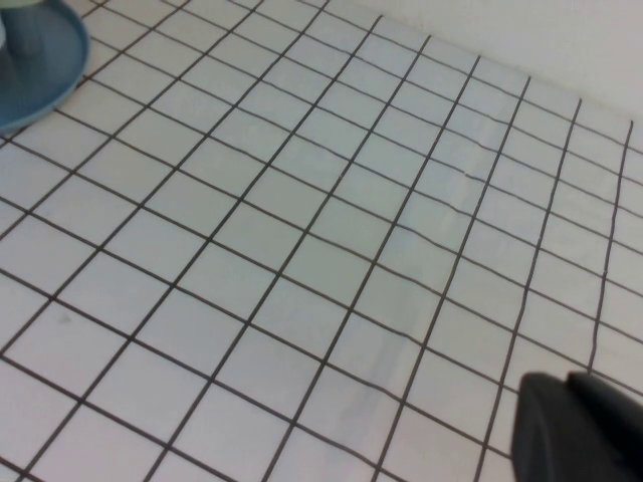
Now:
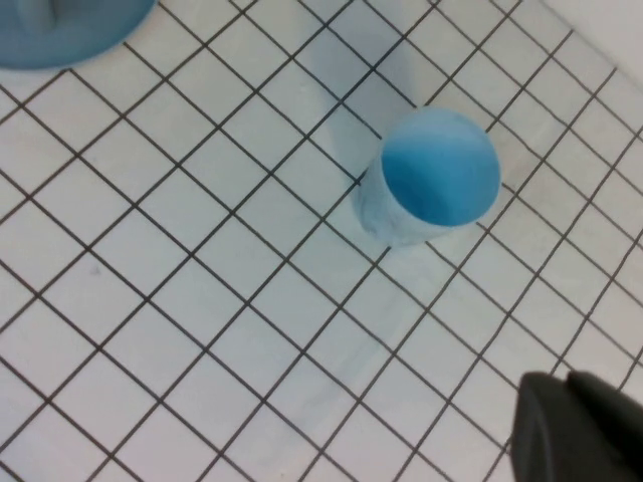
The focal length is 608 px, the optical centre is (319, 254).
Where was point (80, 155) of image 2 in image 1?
[32, 211]
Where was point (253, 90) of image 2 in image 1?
[204, 135]
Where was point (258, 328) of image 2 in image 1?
[266, 346]
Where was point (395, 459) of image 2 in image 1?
[466, 460]
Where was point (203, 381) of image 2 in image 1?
[215, 414]
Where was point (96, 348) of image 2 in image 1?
[78, 402]
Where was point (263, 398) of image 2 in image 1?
[292, 420]
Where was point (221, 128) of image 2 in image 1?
[179, 168]
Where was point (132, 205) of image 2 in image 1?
[96, 249]
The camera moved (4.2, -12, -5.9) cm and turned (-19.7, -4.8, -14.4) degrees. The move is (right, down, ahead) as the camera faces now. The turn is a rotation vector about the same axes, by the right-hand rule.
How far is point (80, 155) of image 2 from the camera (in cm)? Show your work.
Same point in image 1: (32, 211)
Lens distortion: small
Without the rotation = (32, 211) rotated by (19.7, 4.8, 14.4) degrees = (113, -78)
Disparity in y = -78 - 155 = -233 px
Pixels from centre = -78 - 254 = -332 px
Depth = (focal length * move down - pixels from centre * move ahead) / disparity = (608 * (-12) - (-332) * (-5.9)) / (-233) = (-7296 - 1958.8) / (-233) = -9254.8 / (-233) = 39.7 cm
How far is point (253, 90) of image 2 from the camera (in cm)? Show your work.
Same point in image 1: (204, 135)
Lens distortion: small
Without the rotation = (204, 135) rotated by (19.7, 4.8, 14.4) degrees = (309, -127)
Disparity in y = -127 - 90 = -217 px
Pixels from centre = -127 - 254 = -381 px
Depth = (focal length * move down - pixels from centre * move ahead) / disparity = (608 * (-12) - (-381) * (-5.9)) / (-217) = (-7296 - 2247.9) / (-217) = -9543.9 / (-217) = 44.0 cm
